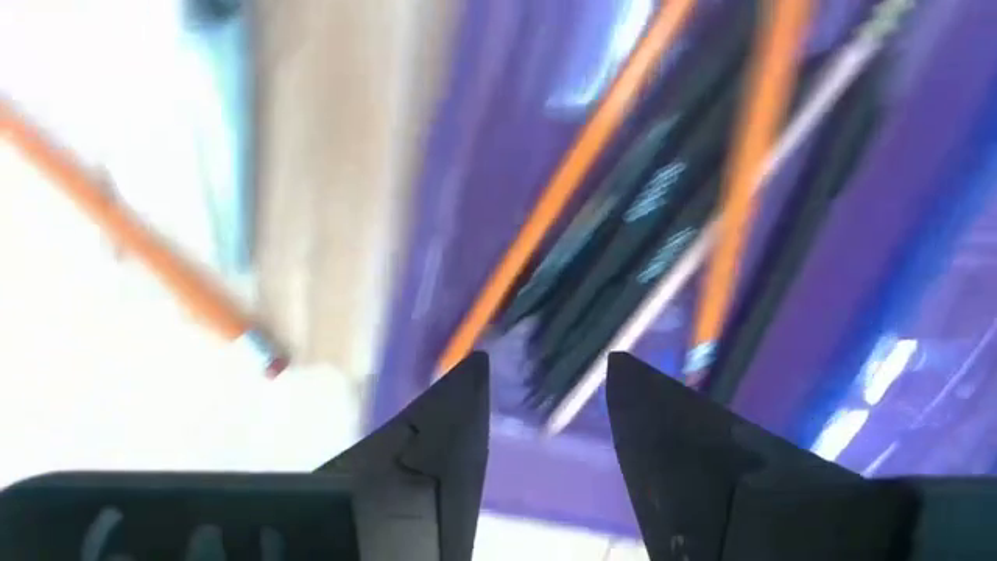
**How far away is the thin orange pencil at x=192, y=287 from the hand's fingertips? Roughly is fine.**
0.13 m

